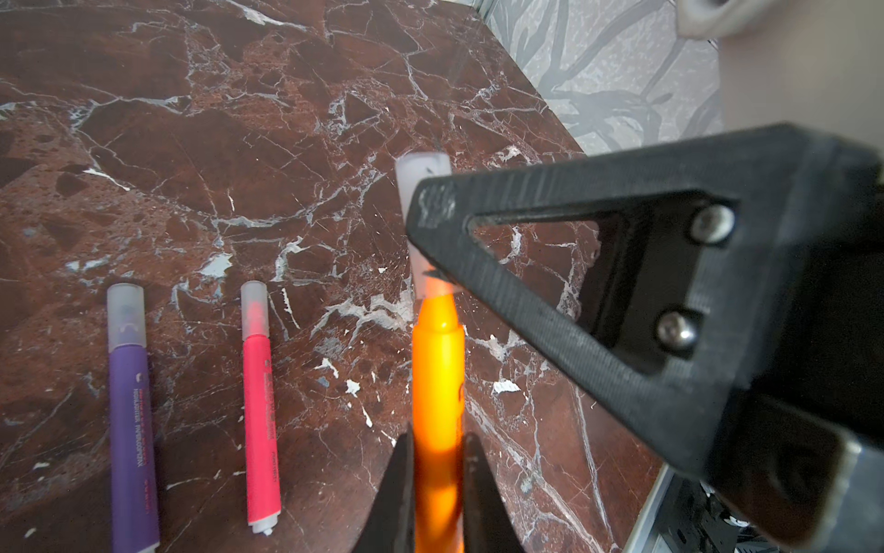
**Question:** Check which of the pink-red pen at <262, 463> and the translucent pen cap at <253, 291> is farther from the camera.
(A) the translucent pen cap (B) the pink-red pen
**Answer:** (A) the translucent pen cap

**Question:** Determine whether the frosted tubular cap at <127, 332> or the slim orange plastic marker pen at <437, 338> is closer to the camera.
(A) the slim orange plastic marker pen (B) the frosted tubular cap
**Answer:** (A) the slim orange plastic marker pen

